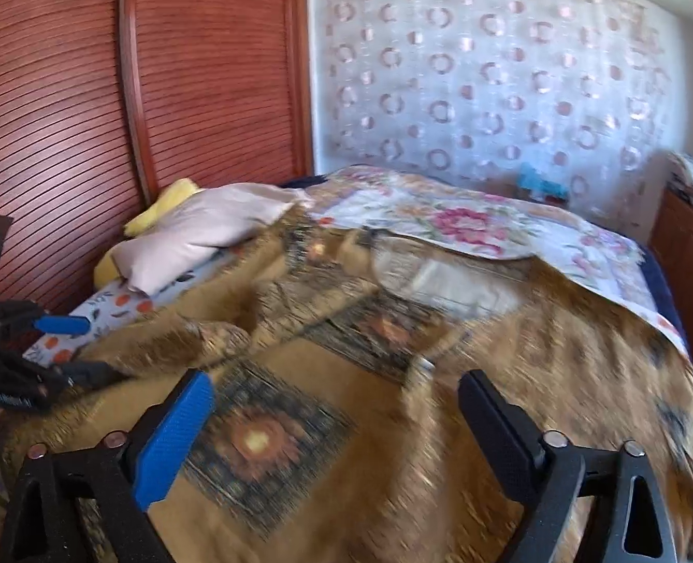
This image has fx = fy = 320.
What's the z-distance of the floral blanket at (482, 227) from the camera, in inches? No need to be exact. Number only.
38
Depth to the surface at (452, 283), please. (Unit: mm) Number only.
327
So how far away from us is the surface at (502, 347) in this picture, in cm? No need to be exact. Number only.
25
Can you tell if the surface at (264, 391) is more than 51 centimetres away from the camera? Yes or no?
No
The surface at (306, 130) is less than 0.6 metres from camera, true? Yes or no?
No
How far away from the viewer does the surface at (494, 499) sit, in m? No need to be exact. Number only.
0.14
